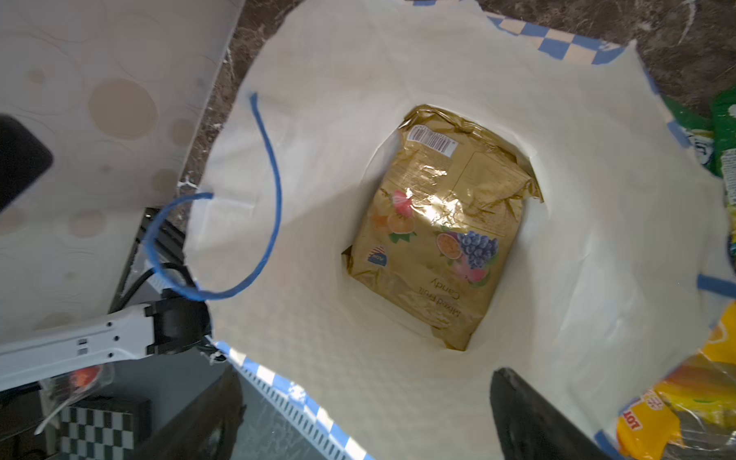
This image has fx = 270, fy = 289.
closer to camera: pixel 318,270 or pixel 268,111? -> pixel 268,111
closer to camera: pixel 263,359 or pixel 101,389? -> pixel 263,359
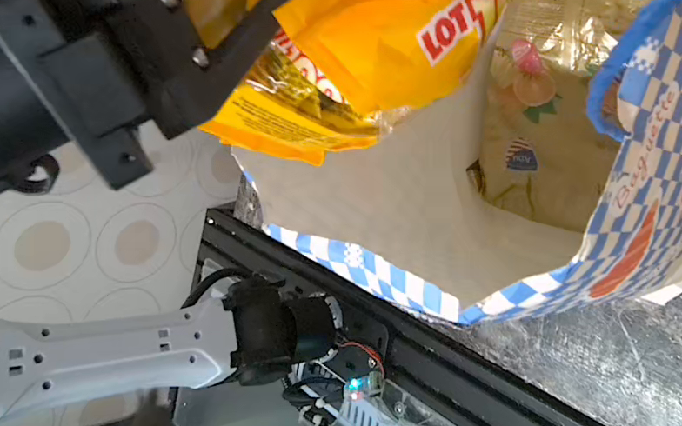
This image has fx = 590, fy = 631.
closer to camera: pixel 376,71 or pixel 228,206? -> pixel 376,71
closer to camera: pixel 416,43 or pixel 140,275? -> pixel 416,43
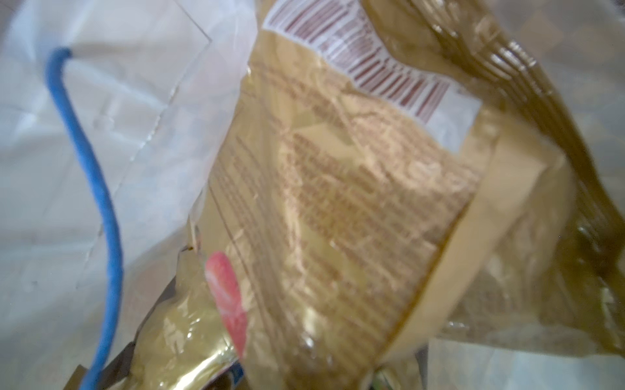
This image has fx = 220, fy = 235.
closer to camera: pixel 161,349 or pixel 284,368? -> pixel 284,368
